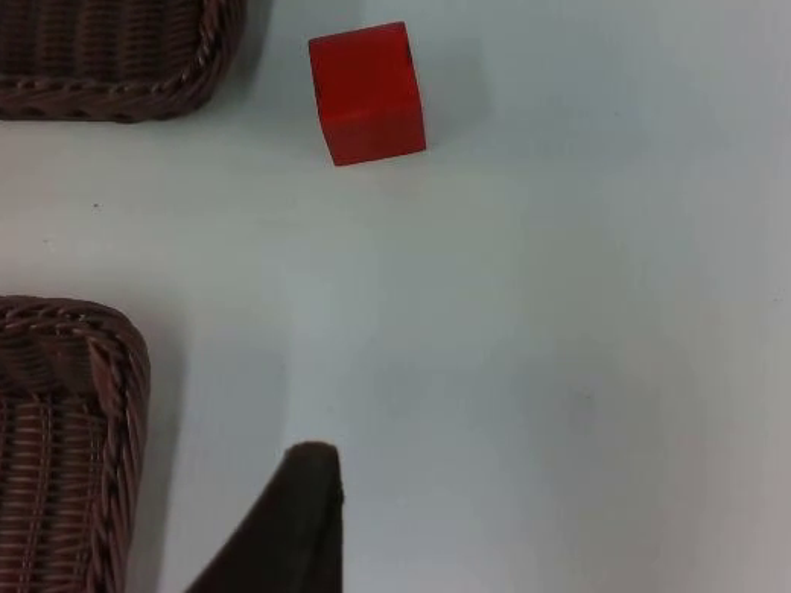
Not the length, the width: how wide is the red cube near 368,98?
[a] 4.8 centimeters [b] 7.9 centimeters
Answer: a
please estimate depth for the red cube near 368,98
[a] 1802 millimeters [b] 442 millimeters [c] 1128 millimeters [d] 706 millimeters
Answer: b
